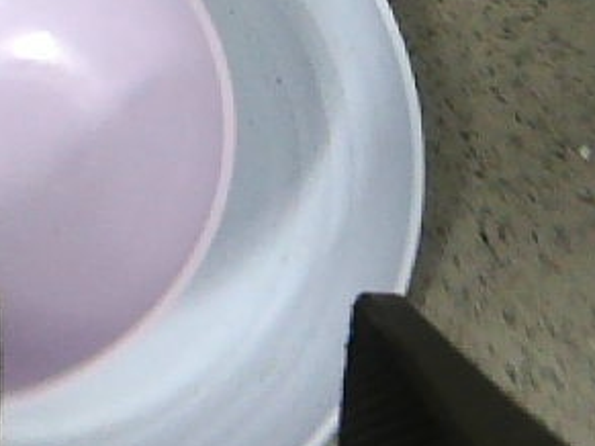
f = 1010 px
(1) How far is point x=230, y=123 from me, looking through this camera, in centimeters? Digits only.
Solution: 24.2
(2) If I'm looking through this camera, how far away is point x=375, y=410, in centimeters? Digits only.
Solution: 10.9
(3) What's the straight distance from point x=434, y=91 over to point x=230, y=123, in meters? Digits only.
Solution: 0.079
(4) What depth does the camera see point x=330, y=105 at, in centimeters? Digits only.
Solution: 27.9
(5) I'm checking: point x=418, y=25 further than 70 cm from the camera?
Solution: No
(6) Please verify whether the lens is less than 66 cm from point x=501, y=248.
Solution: Yes
